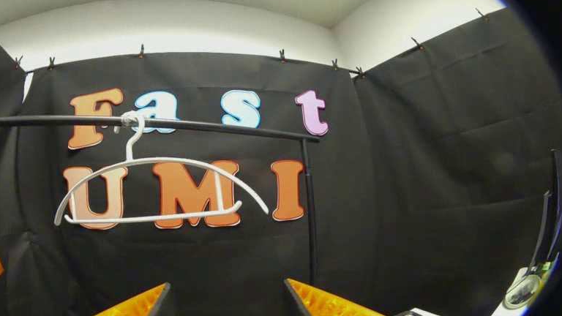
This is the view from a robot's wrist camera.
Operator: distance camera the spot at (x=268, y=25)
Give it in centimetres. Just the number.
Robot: 174.7
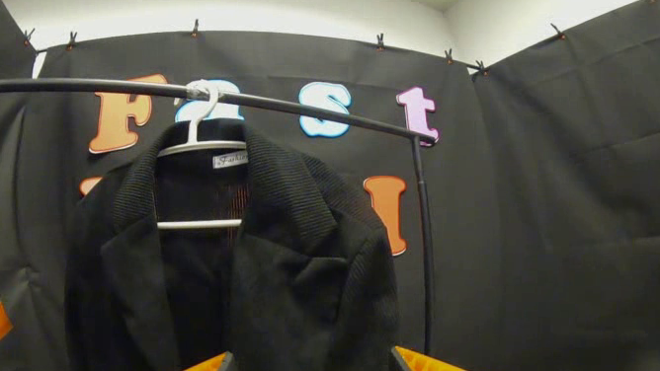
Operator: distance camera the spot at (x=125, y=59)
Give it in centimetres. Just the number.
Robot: 94.5
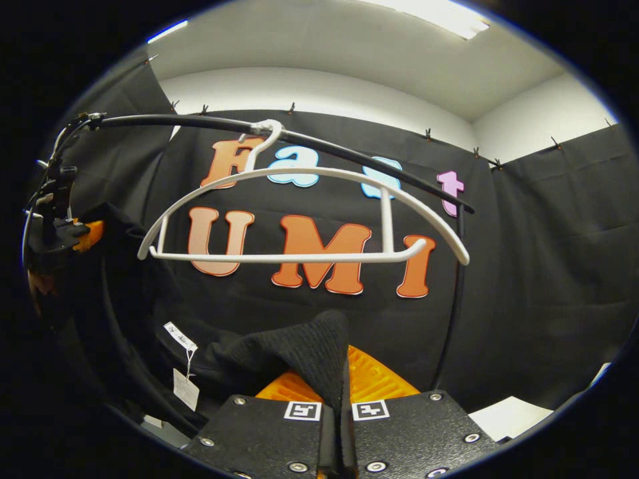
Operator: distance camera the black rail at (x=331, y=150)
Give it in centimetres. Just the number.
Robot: 27.5
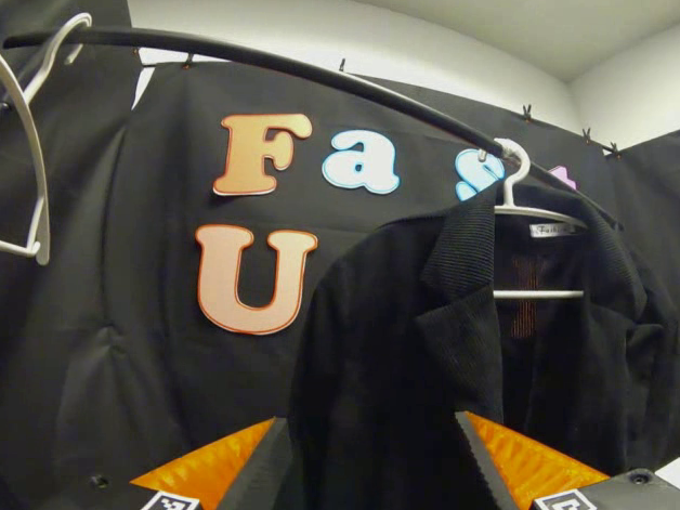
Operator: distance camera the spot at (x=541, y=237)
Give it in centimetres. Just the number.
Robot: 31.0
